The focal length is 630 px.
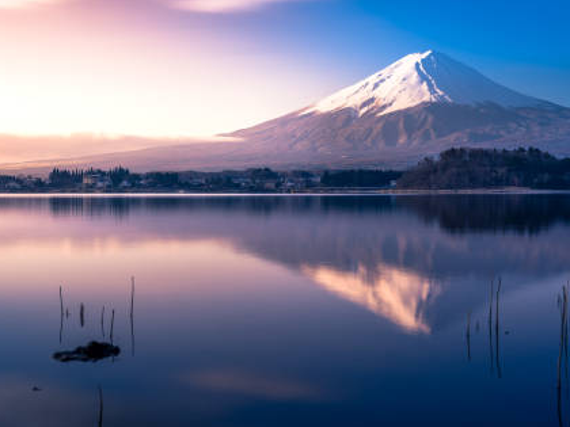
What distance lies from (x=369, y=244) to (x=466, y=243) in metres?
5.82

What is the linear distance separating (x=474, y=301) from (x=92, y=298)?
41.7 ft

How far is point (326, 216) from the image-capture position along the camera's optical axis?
6759 cm

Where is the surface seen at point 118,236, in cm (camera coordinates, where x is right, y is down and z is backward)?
(-1171, 163, -4364)

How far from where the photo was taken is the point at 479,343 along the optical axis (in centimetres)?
1540

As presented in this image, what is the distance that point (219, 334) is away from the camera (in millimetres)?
16250

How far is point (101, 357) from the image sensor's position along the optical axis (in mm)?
13561

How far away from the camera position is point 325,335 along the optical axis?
1602cm

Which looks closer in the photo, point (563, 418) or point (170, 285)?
point (563, 418)

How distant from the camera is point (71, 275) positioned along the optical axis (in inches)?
1026

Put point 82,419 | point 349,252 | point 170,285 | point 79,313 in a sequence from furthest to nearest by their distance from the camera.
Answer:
point 349,252, point 170,285, point 79,313, point 82,419

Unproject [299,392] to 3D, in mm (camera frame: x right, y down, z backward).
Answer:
(256, 3304, -11647)

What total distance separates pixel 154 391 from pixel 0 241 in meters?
32.4

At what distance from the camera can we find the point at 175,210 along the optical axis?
78919mm

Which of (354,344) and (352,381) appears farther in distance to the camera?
(354,344)

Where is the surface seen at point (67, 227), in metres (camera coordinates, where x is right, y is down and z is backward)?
(-18.40, 1.16, -52.16)

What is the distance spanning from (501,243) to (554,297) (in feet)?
56.2

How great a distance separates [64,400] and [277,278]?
49.6 feet

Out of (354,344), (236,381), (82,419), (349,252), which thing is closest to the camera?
(82,419)

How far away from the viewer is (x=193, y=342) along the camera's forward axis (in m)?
15.3

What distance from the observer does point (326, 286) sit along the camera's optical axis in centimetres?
2371

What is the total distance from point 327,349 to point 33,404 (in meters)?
6.64

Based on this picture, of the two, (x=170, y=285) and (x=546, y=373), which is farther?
(x=170, y=285)
